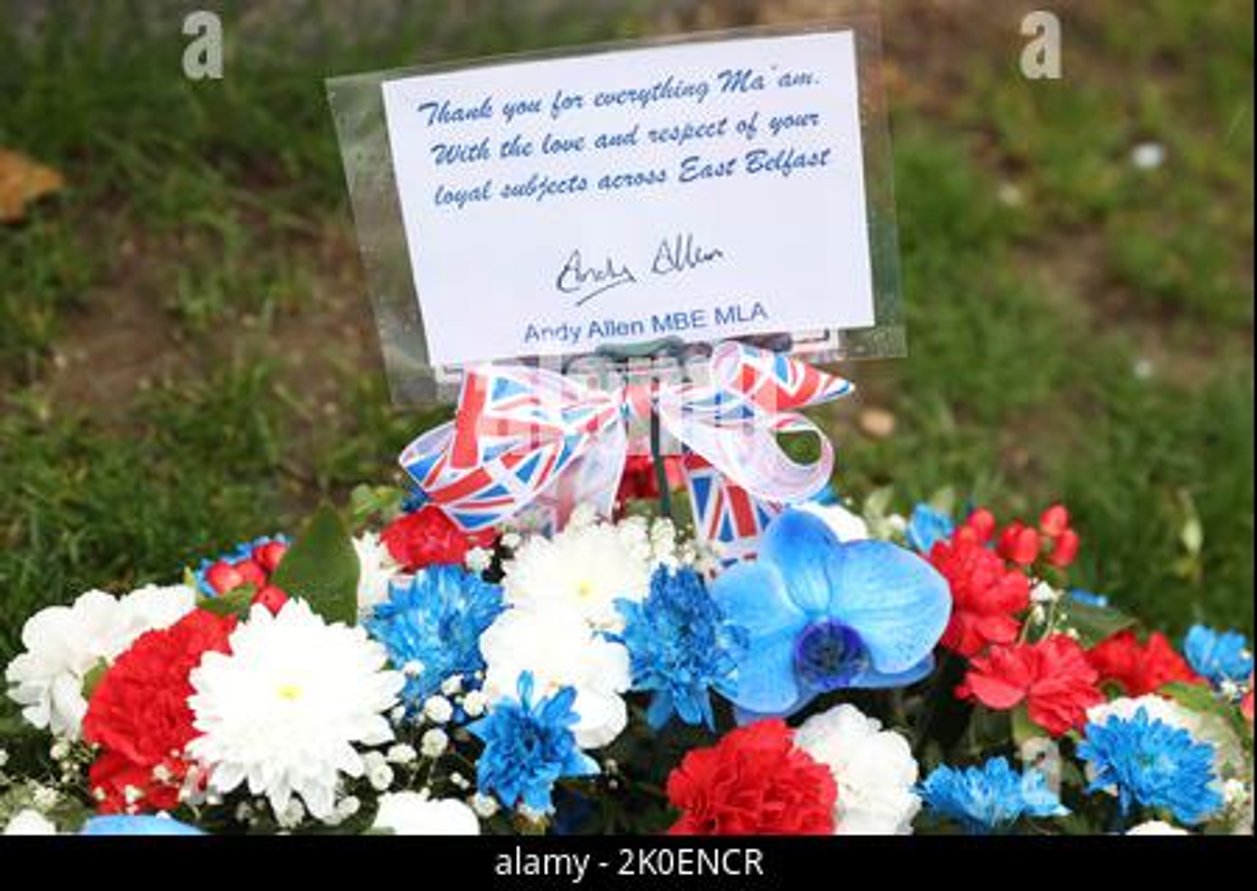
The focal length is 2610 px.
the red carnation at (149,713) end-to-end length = 63 millimetres
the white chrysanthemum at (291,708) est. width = 59 millimetres
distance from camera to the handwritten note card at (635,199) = 823 millimetres
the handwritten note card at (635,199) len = 143 millimetres
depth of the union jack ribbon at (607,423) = 826 millimetres
